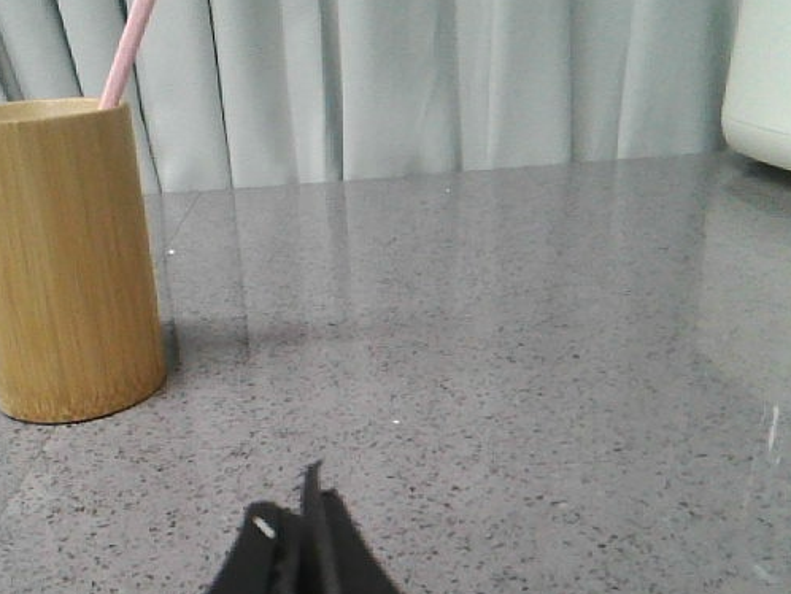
the thin pale pink chopstick @ (129, 46) alignment move from the gripper axis = Left 6.7 cm, then up 7.2 cm.
jaw tip to the tall tan bamboo cylinder holder @ (59, 258) distance = 23.3 cm.
forward gap from the fingertips along the gripper's pointing direction to the thin pale pink chopstick @ (129, 46) = 24.2 cm.
